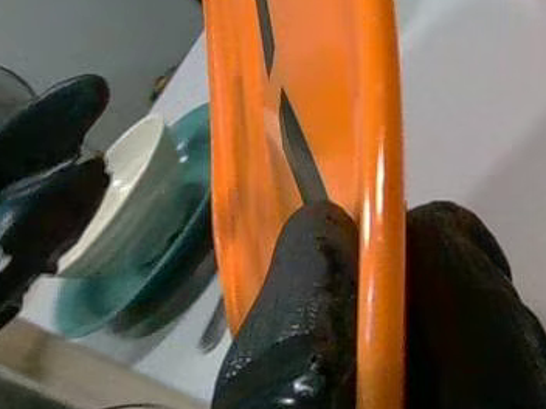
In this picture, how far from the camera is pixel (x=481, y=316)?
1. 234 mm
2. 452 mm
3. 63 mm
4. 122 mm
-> 3. 63 mm
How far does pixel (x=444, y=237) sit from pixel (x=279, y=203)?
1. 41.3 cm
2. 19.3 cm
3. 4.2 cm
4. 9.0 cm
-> 4. 9.0 cm
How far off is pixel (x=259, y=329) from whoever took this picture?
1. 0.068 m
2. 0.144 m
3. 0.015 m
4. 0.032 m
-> 1. 0.068 m
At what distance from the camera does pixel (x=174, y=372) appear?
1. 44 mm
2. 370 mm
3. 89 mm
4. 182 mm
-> 2. 370 mm
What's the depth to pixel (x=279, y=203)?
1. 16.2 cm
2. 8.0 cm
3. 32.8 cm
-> 1. 16.2 cm
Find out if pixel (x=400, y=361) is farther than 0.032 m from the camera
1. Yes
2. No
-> 1. Yes
